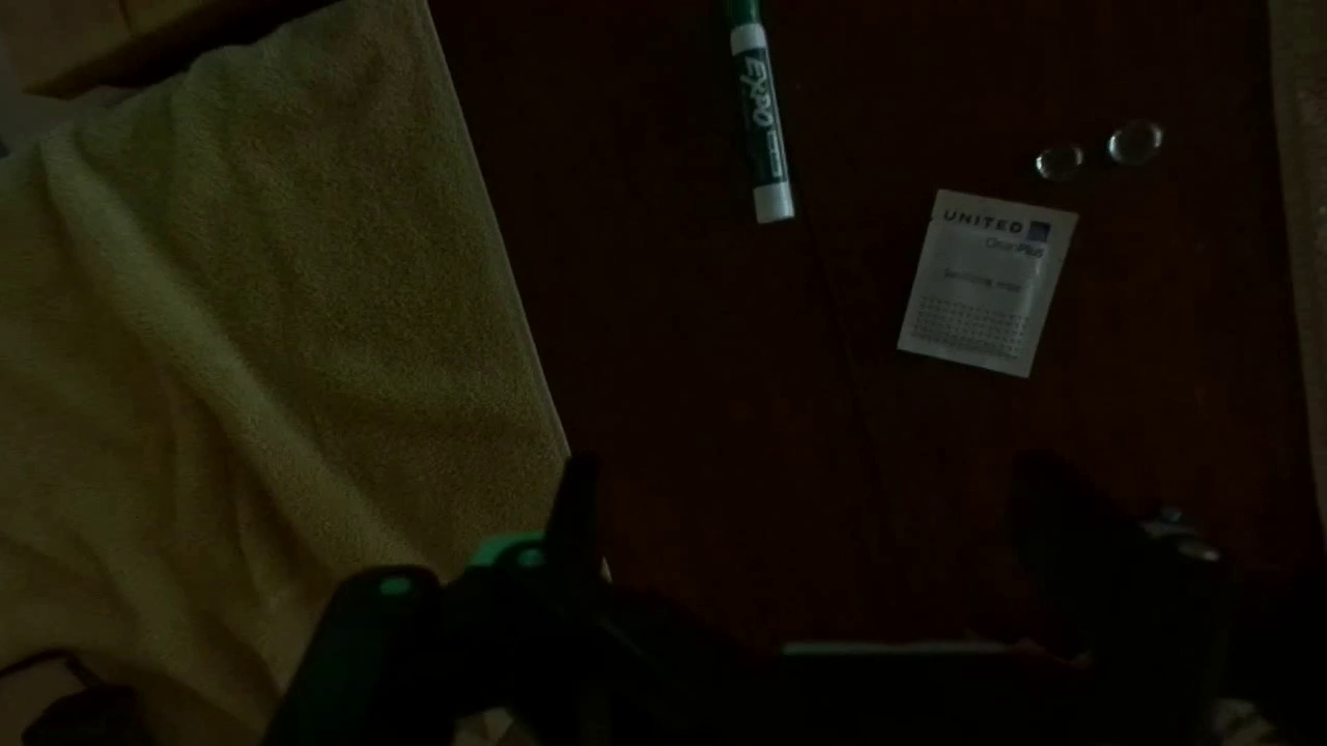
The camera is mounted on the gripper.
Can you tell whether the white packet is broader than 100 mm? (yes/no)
No.
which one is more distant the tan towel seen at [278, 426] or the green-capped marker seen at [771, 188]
I'd go with the tan towel.
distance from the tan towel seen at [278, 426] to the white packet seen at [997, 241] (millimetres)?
Estimated: 428 mm.
